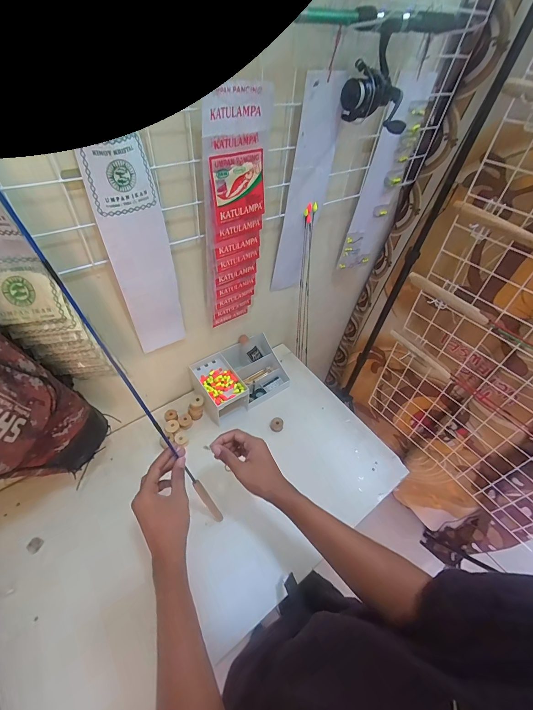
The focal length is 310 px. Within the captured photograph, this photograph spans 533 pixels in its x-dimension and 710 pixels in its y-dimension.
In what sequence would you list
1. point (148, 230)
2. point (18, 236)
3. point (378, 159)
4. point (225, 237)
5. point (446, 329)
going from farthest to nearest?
point (446, 329) > point (378, 159) > point (225, 237) > point (148, 230) > point (18, 236)

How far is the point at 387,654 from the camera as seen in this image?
0.273 meters

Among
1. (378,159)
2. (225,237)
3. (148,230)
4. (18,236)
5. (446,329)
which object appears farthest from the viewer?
(446,329)

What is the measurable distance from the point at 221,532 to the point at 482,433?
72.8 centimetres

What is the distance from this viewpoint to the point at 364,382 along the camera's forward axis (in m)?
1.243

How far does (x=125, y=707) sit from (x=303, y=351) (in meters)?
0.780

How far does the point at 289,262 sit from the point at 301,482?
53.0cm

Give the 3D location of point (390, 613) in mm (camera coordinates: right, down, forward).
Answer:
(139, 292, 345)

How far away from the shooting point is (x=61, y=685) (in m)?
0.474

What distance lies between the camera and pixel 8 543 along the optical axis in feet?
1.900

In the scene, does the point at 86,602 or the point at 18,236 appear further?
the point at 86,602

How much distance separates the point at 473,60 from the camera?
2.022 feet

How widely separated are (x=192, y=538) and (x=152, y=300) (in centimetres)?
45.9

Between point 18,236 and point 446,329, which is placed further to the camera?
point 446,329

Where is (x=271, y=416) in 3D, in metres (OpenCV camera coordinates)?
(0.013, 0.164, 0.814)

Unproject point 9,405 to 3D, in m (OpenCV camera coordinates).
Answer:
(-0.328, 0.065, 0.391)

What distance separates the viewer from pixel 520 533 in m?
0.843

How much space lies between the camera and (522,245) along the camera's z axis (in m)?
0.550

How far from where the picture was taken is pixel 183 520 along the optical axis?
406mm

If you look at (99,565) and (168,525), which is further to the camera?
(99,565)

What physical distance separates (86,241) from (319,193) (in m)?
0.452

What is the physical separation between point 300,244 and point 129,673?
85.4 cm

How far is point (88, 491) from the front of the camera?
0.649 metres
